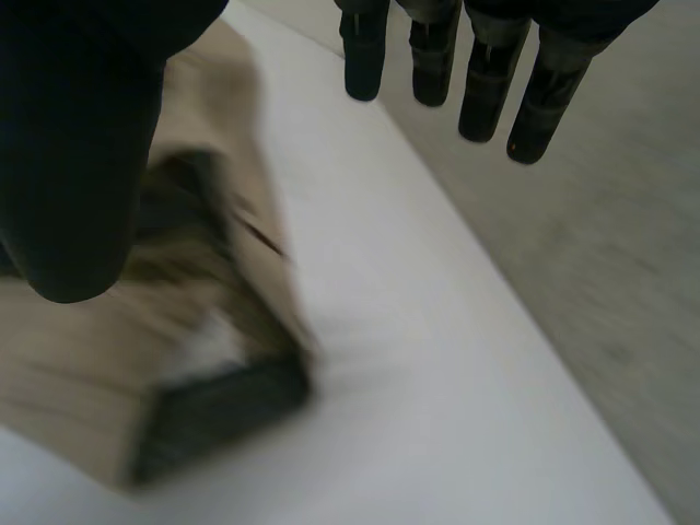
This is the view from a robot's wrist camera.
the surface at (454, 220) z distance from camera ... 73 cm
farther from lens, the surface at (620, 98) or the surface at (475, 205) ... the surface at (475, 205)
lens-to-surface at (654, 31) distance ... 57 cm
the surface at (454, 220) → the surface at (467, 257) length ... 9 cm
